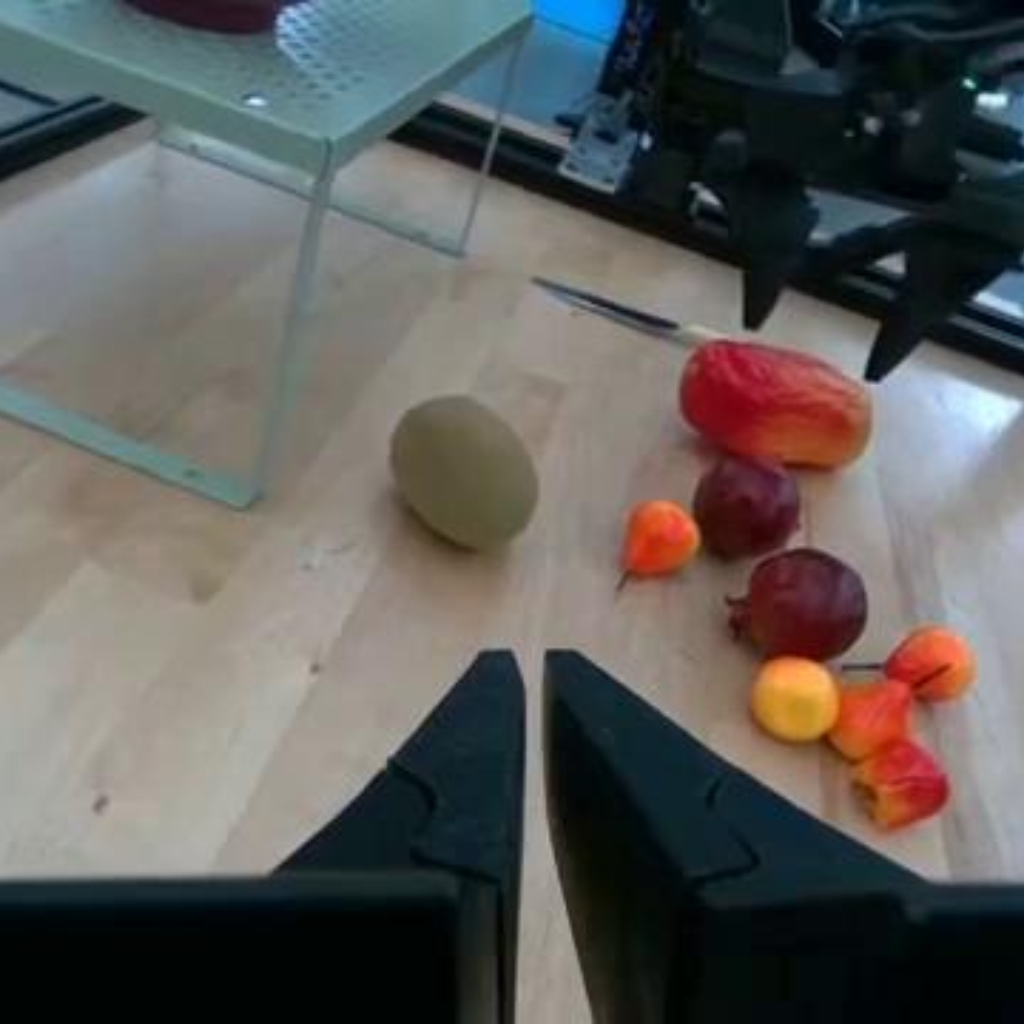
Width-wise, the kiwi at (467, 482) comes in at 6.8 centimetres.
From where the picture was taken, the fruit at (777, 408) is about 47.1 centimetres away.
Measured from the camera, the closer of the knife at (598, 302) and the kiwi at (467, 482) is the kiwi.
